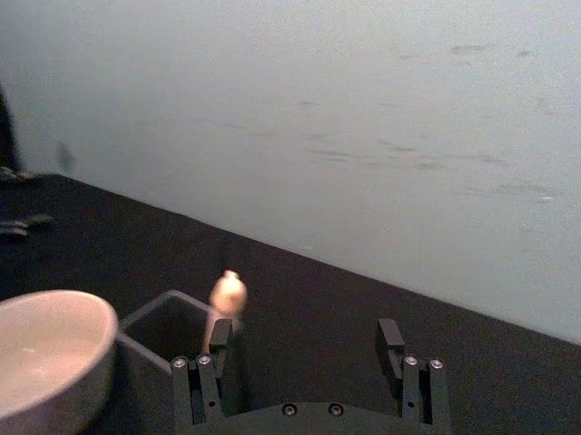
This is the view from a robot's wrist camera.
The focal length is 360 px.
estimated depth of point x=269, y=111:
48.2cm.
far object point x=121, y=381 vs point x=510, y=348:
Point x=510, y=348.
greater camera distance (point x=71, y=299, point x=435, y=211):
Point x=435, y=211.
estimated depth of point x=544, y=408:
31.4cm.
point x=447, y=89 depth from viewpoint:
36.3cm.
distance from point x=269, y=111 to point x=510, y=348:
39.8cm.
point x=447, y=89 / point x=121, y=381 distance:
41.7cm.
